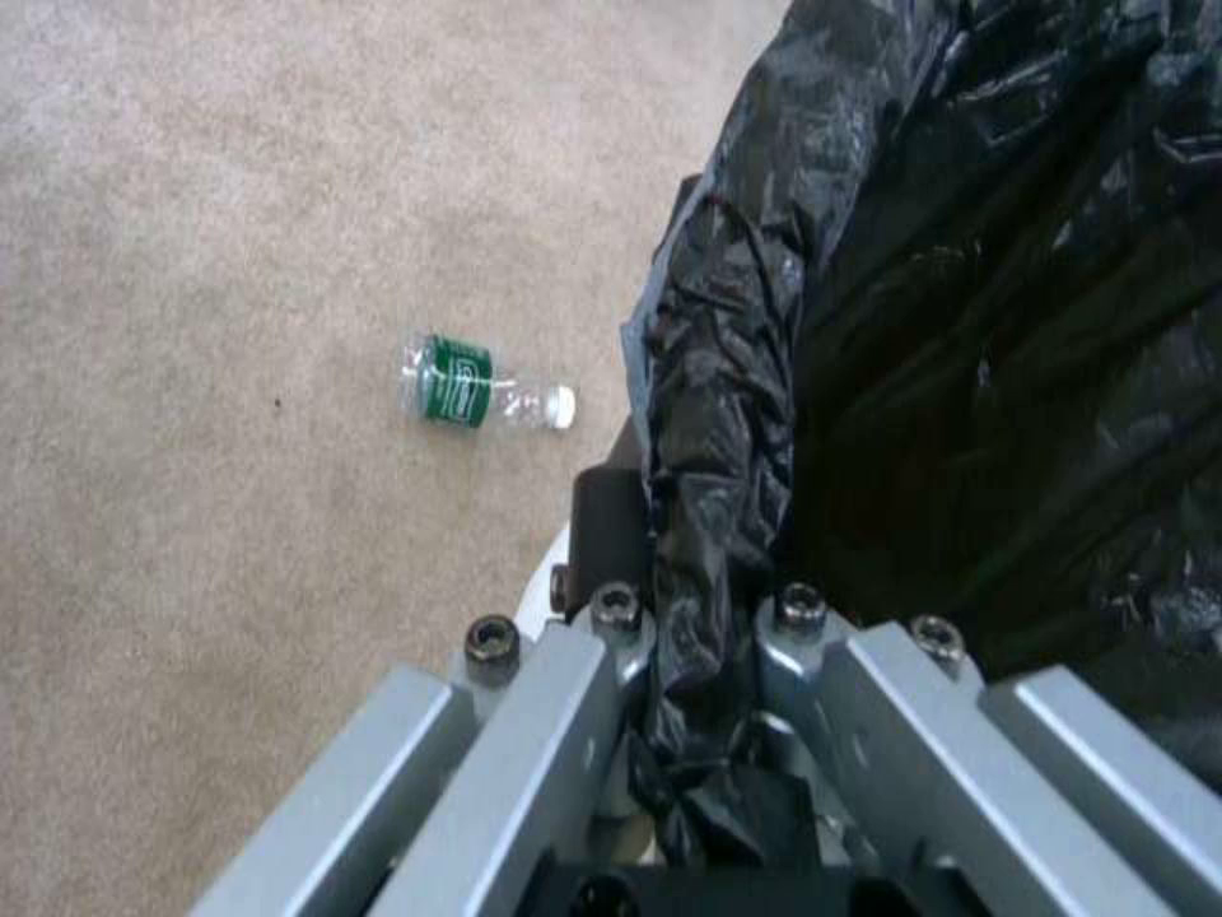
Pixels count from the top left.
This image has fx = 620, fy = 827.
Question: Does the green label at (460,392) stretch wider than 3 cm?
Answer: yes

Question: Camera-to-green label at (460,392) range?
Answer: ~54.5 cm

